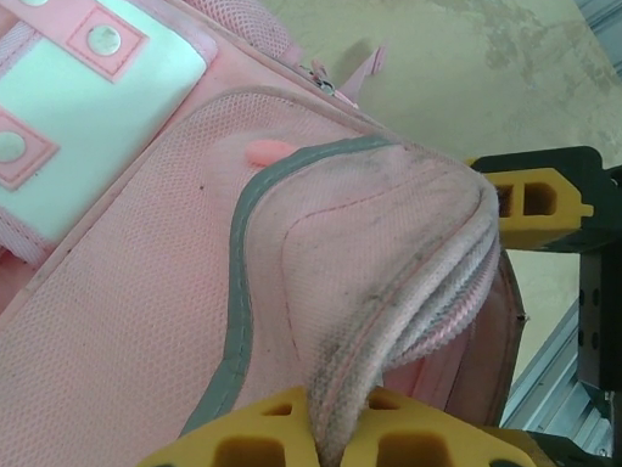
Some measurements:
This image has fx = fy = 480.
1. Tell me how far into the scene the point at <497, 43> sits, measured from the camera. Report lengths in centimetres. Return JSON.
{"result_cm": 50.1}
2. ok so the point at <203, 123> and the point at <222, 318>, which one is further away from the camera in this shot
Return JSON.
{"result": "point at <203, 123>"}
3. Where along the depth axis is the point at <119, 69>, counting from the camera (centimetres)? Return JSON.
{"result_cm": 23.0}
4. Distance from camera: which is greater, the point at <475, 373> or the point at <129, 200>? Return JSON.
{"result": "point at <129, 200>"}
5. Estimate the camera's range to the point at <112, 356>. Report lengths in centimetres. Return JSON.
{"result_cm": 18.3}
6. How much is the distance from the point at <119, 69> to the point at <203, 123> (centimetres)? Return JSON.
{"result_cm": 5.4}
